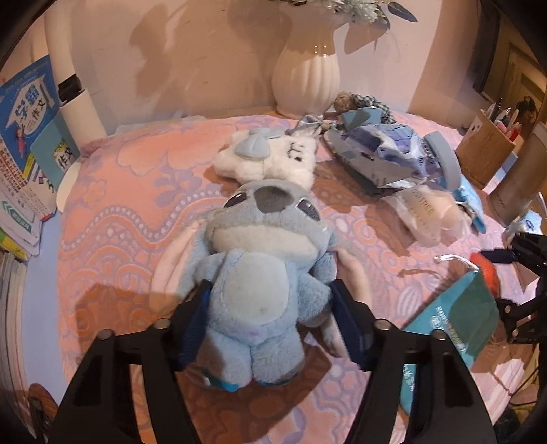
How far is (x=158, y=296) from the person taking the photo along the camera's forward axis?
0.114 metres

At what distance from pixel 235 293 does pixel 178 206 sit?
0.355 ft

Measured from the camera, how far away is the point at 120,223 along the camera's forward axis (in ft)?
0.489

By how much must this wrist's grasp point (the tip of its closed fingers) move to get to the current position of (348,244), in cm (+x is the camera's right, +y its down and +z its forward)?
(6.2, -2.2, 3.0)

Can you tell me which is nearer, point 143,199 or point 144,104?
point 143,199

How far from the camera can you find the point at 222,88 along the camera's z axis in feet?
0.857

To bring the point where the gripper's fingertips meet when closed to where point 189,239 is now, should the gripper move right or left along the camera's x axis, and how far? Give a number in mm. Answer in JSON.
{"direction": "left", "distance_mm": 52}

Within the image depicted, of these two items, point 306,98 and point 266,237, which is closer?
point 266,237

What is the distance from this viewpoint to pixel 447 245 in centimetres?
16.4

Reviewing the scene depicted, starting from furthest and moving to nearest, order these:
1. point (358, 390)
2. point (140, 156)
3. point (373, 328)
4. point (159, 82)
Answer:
1. point (159, 82)
2. point (140, 156)
3. point (358, 390)
4. point (373, 328)

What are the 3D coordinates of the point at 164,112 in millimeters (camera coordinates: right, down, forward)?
(-168, -181, 262)

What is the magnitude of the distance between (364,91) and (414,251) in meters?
0.323

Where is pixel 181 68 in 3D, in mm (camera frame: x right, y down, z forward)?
(-127, -226, 213)

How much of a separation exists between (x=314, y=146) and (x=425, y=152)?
11.4 cm

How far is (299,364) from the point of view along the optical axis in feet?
0.290

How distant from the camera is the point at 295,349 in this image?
0.298 ft

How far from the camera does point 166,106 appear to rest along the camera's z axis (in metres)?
0.255

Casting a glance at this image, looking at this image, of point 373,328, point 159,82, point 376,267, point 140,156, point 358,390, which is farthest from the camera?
point 159,82

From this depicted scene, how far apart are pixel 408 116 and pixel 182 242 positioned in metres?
0.447

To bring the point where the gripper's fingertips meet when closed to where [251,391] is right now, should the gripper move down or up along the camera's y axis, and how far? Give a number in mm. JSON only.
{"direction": "down", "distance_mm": 66}

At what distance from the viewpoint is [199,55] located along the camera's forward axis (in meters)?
0.205

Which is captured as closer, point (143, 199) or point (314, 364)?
point (314, 364)

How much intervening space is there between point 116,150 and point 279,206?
0.224 m

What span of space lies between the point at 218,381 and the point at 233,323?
0.033 metres

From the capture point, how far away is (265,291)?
0.308 feet

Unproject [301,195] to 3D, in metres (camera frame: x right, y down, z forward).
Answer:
(0.018, -0.019, 0.123)

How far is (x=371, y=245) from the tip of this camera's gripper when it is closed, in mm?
92
